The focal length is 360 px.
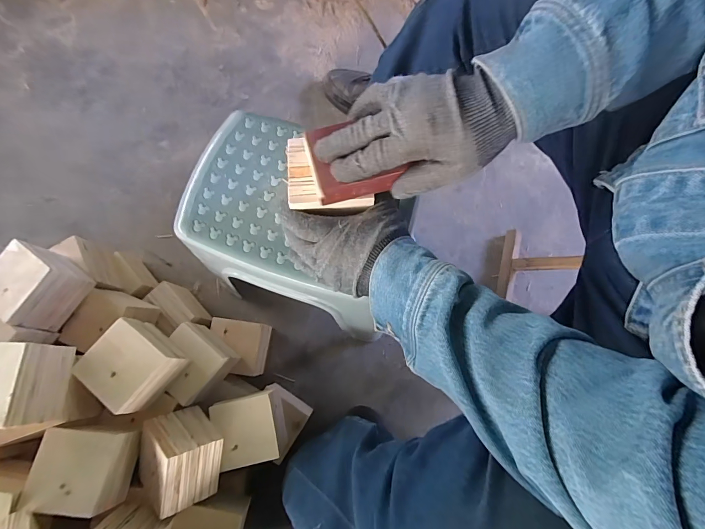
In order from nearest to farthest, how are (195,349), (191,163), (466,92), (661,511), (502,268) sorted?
(661,511) < (466,92) < (195,349) < (502,268) < (191,163)

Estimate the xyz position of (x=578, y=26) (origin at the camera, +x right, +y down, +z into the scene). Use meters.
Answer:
(0.172, -0.181, 0.270)

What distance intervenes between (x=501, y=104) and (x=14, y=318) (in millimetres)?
671

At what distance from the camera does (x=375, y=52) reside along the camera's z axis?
2.926 feet

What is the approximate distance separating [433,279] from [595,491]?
180 millimetres

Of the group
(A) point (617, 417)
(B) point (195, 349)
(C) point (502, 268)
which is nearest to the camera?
(A) point (617, 417)

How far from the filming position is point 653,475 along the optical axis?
16.3 cm

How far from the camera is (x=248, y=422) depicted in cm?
55.2

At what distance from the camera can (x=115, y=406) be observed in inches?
18.65

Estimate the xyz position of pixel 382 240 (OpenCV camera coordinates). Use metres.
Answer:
(0.032, -0.025, 0.372)

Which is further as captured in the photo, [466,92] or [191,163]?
[191,163]

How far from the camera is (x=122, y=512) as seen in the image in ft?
1.620

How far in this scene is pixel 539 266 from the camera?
0.680 m

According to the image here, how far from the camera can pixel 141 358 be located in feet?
1.617

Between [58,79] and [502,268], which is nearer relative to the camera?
[502,268]

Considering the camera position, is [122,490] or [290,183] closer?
[290,183]

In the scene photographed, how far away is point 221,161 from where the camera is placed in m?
0.485

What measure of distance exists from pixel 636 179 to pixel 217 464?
587mm

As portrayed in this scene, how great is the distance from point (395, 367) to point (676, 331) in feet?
1.876

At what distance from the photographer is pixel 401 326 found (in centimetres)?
35.3

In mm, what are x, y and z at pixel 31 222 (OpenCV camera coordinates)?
(-700, -91, 777)

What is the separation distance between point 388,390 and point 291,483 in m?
0.253

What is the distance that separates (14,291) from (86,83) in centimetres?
63.9
